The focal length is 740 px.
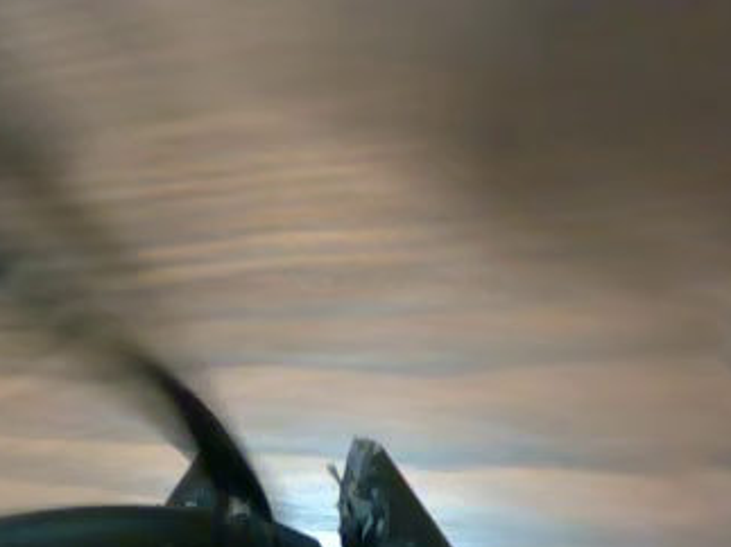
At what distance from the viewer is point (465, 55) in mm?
204

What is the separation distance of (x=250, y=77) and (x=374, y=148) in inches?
1.68

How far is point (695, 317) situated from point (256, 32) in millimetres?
141

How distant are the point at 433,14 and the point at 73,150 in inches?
4.51

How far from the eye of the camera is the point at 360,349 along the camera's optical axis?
20.5 cm

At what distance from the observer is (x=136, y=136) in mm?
215

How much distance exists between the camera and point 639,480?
0.195 m

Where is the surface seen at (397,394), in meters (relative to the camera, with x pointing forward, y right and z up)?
(0.203, 0.008, -0.033)

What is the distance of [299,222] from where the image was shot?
0.683ft

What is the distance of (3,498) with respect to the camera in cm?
21.8

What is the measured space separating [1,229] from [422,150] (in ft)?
0.436

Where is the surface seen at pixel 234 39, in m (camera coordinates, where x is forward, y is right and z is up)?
(0.212, -0.039, 0.069)

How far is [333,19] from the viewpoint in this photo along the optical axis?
209 mm

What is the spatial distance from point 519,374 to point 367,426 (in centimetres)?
4.3

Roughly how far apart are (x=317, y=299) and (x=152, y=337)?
0.051 metres

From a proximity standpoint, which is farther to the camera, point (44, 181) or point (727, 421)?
point (44, 181)

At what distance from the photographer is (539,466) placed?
0.198 m

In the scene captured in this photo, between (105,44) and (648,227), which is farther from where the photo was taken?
(105,44)

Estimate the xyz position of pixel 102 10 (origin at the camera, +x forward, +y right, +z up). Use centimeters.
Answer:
(21.8, -8.2, 8.2)

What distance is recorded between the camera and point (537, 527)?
198 millimetres

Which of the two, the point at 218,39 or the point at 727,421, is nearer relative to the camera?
the point at 727,421
